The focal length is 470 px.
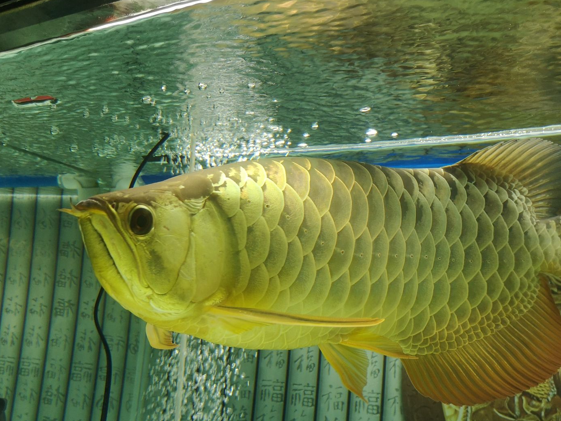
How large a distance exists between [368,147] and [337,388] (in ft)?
2.97

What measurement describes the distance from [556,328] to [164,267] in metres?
0.36

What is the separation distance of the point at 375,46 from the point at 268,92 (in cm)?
29

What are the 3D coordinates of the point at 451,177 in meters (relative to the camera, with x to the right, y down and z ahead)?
(0.16, -0.03, 0.45)

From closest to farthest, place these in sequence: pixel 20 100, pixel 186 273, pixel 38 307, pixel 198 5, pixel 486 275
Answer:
pixel 186 273 < pixel 486 275 < pixel 198 5 < pixel 20 100 < pixel 38 307

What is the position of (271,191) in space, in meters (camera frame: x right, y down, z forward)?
(-0.01, -0.01, 0.37)

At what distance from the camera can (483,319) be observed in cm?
42

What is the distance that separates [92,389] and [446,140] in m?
1.74

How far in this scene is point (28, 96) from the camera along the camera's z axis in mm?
1198

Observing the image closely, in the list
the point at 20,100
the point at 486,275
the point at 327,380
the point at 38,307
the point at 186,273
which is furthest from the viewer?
the point at 38,307

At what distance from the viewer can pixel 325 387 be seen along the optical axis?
5.57ft

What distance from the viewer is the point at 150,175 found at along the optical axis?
5.95ft

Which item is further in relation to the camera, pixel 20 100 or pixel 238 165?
pixel 20 100

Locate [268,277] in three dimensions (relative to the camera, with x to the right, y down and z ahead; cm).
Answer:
(-1, 5, 36)

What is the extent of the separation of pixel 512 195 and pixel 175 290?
1.10ft

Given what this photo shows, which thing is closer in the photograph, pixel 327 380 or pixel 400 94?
pixel 400 94

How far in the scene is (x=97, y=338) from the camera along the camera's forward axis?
204 centimetres

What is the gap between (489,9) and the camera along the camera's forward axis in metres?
0.68

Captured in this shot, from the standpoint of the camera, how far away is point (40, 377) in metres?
2.01

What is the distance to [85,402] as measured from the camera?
6.55 ft

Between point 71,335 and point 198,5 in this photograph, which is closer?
point 198,5

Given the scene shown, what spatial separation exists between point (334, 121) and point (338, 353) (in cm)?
81

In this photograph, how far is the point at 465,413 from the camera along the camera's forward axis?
4.88 feet
